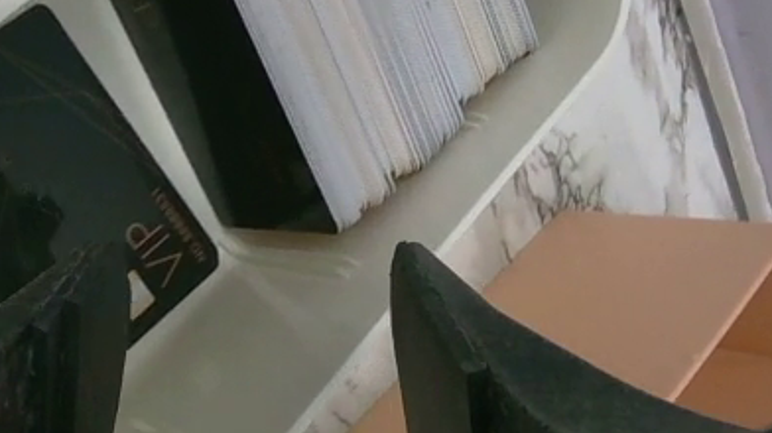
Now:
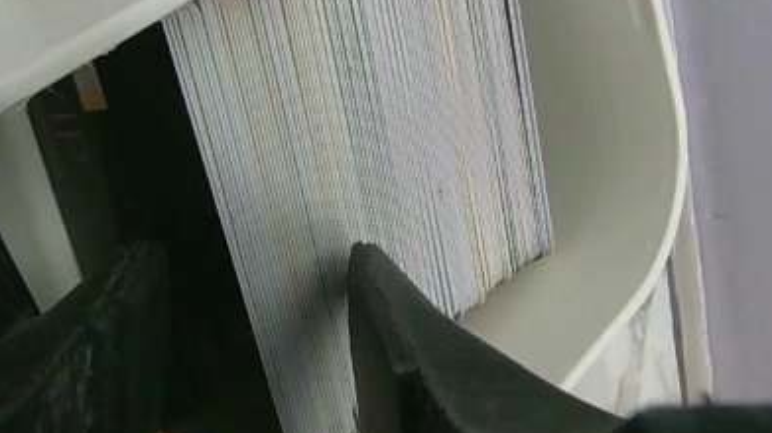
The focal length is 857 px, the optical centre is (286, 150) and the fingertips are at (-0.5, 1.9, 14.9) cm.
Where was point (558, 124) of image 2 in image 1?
out of view
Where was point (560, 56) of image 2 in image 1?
out of view
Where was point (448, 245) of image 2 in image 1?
[444, 47]
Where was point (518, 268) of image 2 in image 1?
[510, 64]
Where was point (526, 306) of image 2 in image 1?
[518, 91]
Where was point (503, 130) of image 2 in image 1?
out of view
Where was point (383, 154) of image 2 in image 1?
out of view
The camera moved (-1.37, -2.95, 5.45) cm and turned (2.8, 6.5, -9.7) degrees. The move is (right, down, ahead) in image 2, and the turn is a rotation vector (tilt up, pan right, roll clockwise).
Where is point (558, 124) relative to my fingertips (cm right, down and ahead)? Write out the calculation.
In image 1: out of view, so can't triangulate
Depth: about 18.6 cm
Right of the camera = (x - centre x) * depth / focal length = (558 - 286) * 18.6 / 857 = 5.9 cm
Down from the camera = (y - centre y) * depth / focal length = (124 - 150) * 18.6 / 857 = -0.6 cm
From the fingertips = (right, down, depth) - fingertips = (5.9, -0.6, 18.6) - (-0.5, 1.9, 14.9) = (6.4, -2.5, 3.7) cm
Between the fingers? no
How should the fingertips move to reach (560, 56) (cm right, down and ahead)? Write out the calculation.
In image 1: out of view, so can't triangulate
Depth: about 18.1 cm
Right of the camera = (x - centre x) * depth / focal length = (560 - 286) * 18.1 / 857 = 5.8 cm
Down from the camera = (y - centre y) * depth / focal length = (56 - 150) * 18.1 / 857 = -2.0 cm
From the fingertips = (right, down, depth) - fingertips = (5.8, -2.0, 18.1) - (-0.5, 1.9, 14.9) = (6.3, -3.9, 3.2) cm
Between the fingers? no
